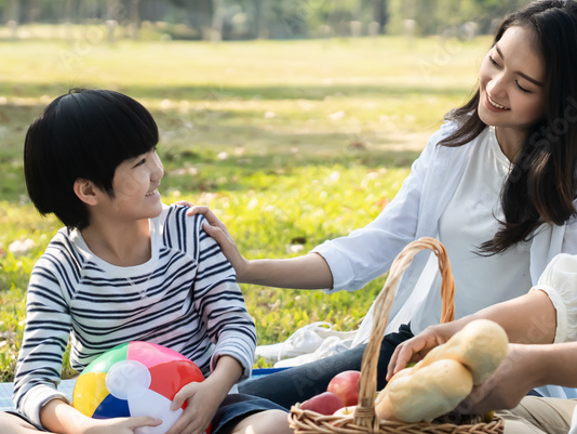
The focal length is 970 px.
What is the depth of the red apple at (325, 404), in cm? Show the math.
Endpoints: (302, 410), (335, 394)
Actual span ≈ 9.4 cm
Span in pixels = √((335 − 302)² + (410 − 394)²) = 37 px
Distance = focal length × actual span / span in pixels = 970 × 9.4 / 37 = 246.4 cm
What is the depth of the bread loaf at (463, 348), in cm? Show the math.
Endpoints: (419, 368), (488, 319)
Actual span ≈ 18.9 cm
Span in pixels = √((488 − 419)² + (368 − 319)²) = 85 px
Distance = focal length × actual span / span in pixels = 970 × 18.9 / 85 = 215.7 cm
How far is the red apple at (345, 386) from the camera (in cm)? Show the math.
Endpoints: (345, 370), (345, 406)
Actual span ≈ 9.4 cm
Span in pixels = 406 − 370 = 36 px
Distance = focal length × actual span / span in pixels = 970 × 9.4 / 36 = 253.3 cm
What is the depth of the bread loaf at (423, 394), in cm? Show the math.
Endpoints: (374, 406), (473, 381)
Actual span ≈ 22.7 cm
Span in pixels = √((473 − 374)² + (406 − 381)²) = 102 px
Distance = focal length × actual span / span in pixels = 970 × 22.7 / 102 = 215.9 cm
